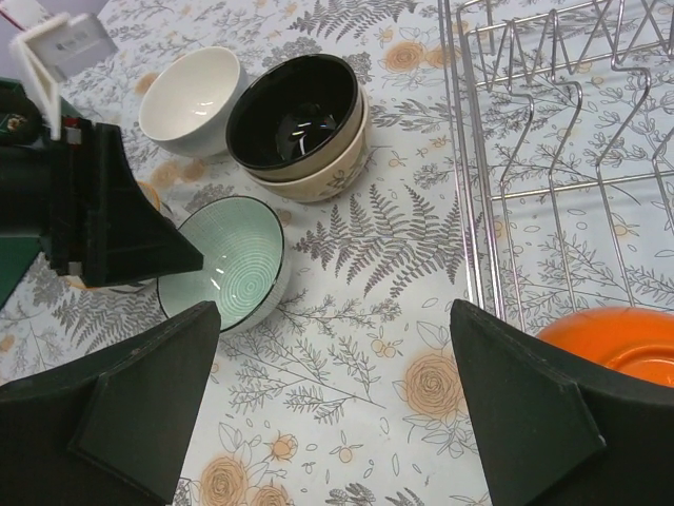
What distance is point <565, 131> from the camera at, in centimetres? 31.7 cm
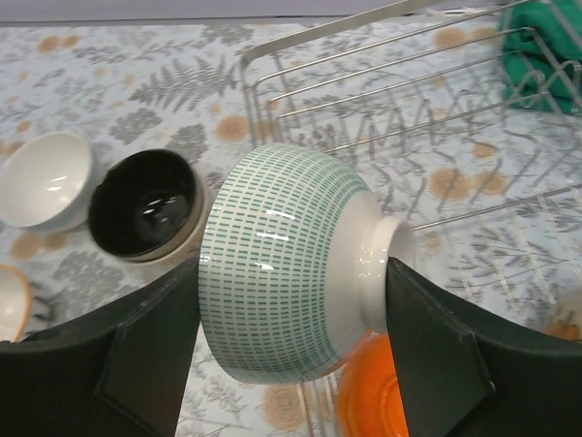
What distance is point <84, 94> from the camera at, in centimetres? 54.8 cm
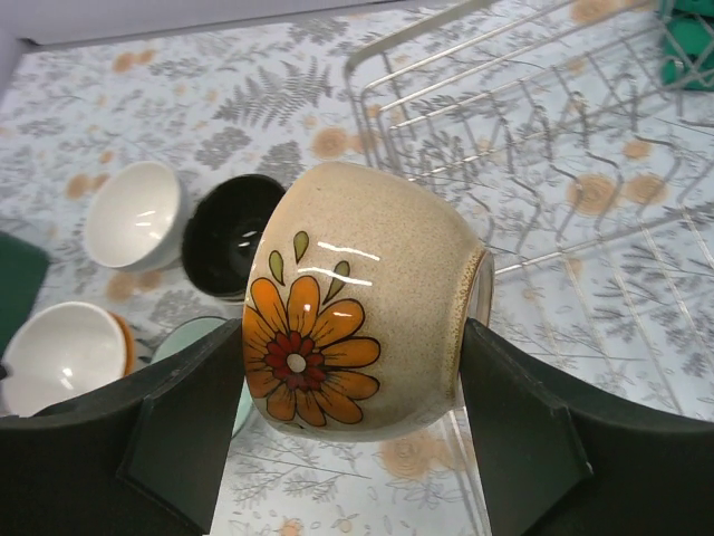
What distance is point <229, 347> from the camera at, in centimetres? 12.5 cm
